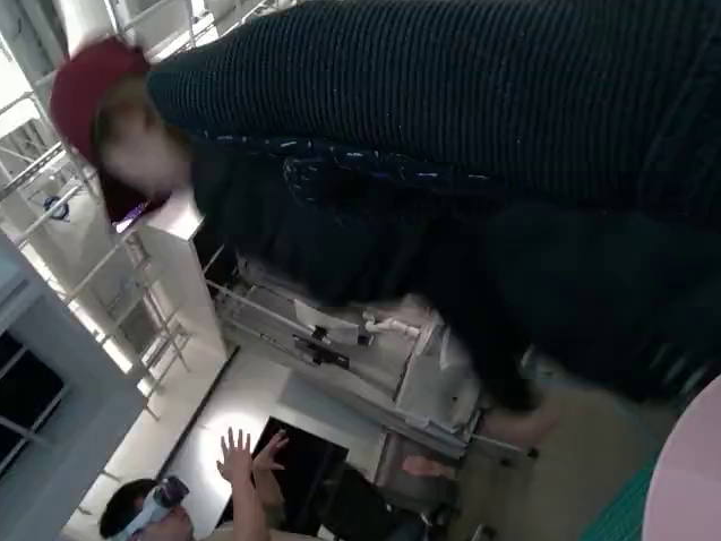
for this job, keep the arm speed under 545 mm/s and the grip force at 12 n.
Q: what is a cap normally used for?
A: covering the head and shading the eyes
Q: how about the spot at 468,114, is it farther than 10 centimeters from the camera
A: no
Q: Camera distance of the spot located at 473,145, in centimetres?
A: approximately 6 centimeters
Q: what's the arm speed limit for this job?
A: the arm speed should stay under 545 mm/s.
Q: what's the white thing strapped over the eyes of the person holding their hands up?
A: it looks like a vr-style headset.
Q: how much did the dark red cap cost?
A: i can't tell what the cap cost from a photo.
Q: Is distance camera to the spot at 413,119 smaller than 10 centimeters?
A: yes
